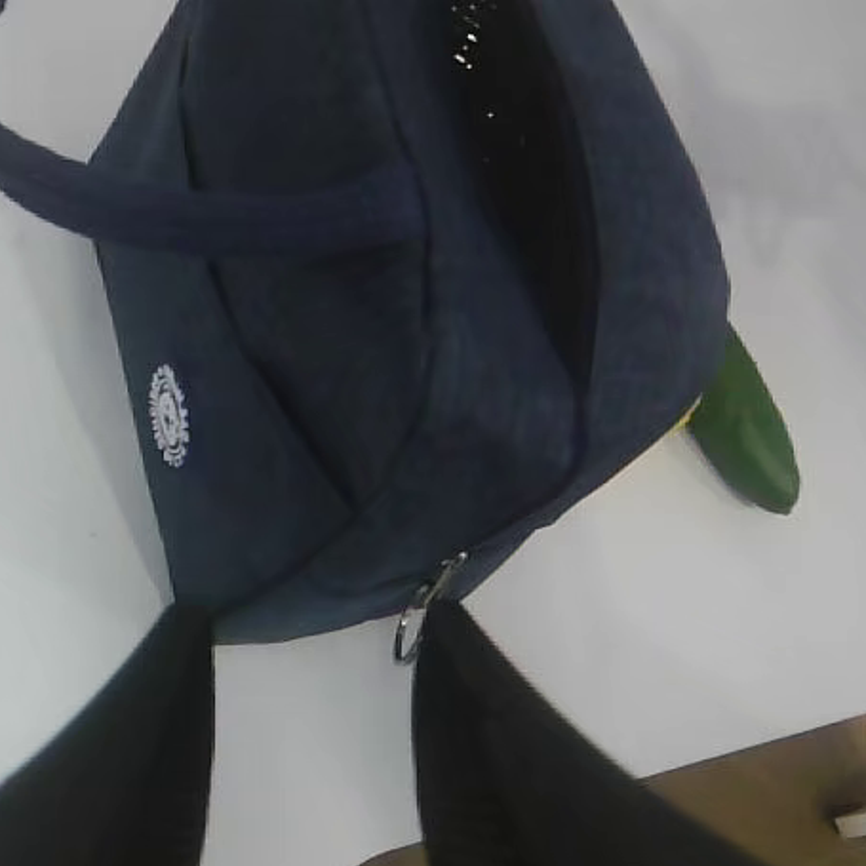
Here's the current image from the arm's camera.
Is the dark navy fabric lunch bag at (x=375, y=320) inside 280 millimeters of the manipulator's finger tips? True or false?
true
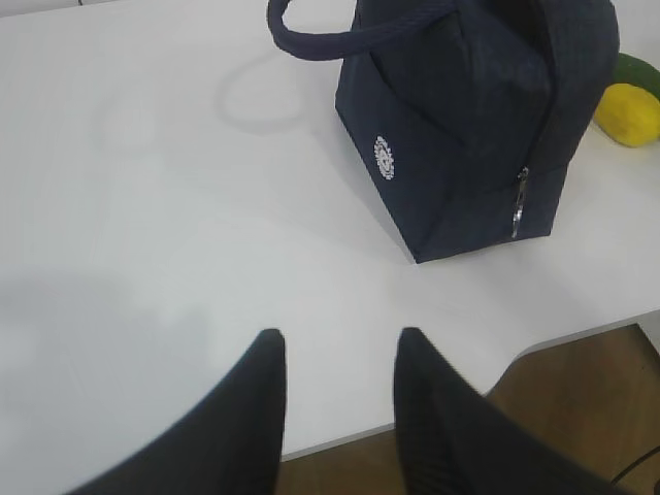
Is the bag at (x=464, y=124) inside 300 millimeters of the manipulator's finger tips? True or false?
true
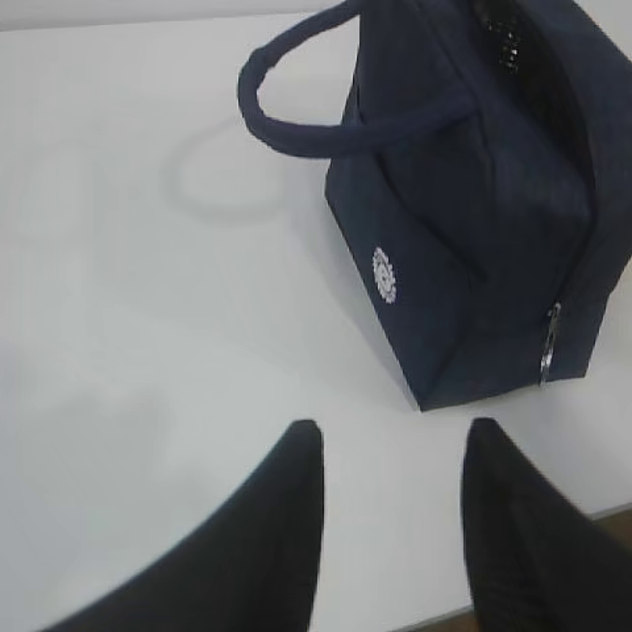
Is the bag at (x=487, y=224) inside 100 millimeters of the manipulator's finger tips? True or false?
false
